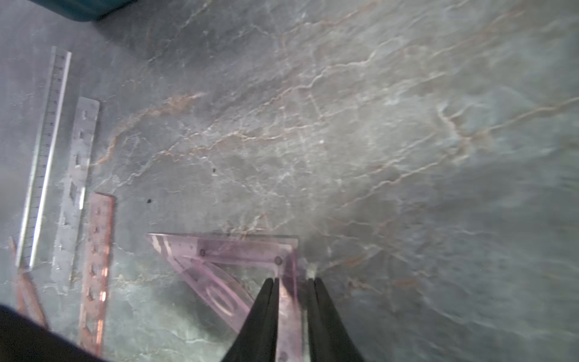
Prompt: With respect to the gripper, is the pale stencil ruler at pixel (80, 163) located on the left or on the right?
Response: left

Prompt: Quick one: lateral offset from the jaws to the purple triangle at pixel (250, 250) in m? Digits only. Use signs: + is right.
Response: -0.023

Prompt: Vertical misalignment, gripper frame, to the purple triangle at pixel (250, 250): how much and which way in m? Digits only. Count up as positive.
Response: +0.003

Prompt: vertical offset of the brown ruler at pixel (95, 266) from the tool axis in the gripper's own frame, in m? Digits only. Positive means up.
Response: -0.048

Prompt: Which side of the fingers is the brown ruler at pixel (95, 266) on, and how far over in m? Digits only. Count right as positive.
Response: -0.162

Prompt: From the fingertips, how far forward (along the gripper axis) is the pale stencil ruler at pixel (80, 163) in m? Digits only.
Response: 0.102

